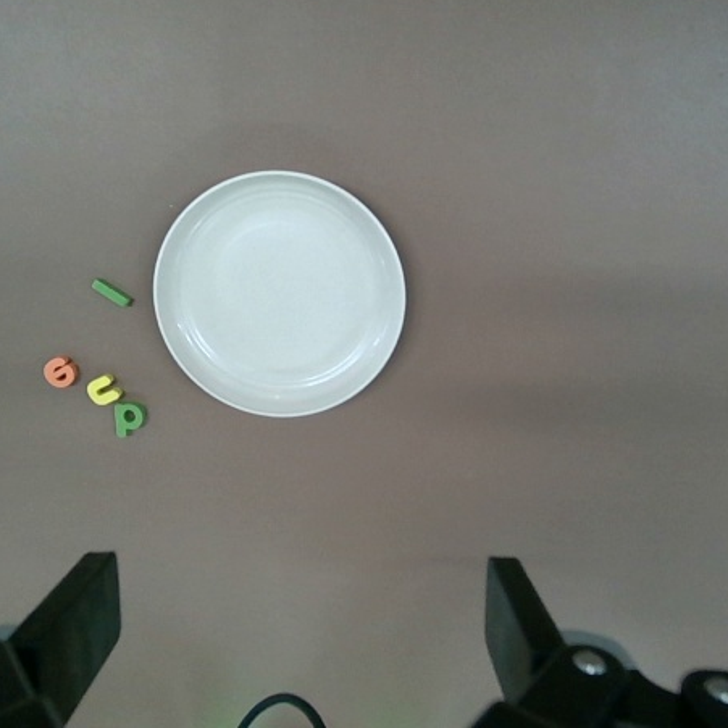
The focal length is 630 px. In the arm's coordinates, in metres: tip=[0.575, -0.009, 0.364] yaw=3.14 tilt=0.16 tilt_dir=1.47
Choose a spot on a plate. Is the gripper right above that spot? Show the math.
Plate: at (278, 288)
Where the gripper would land: (338, 298)
Offset right in the image ~ -0.048 m
Offset up in the image ~ 0.009 m
Image right, in the arm's axes = (cos(yaw), sin(yaw)) = (cos(3.14), sin(3.14)) = (-1.000, 0.002)
Image up, in the arm's axes = (-sin(yaw), cos(yaw)) = (-0.002, -1.000)
Move = offset right * image right + offset up * image up = -0.048 * (-1.000, 0.002) + 0.009 * (-0.002, -1.000) = (0.048, -0.009) m
Target = tip + move = (0.575, -0.009) + (0.048, -0.009) = (0.623, -0.018) m
Distance to move = sqrt(0.048**2 + (-0.009)**2) = 0.049 m
Lined up (within 0.02 m)? 0.049 >= 0.02, so no
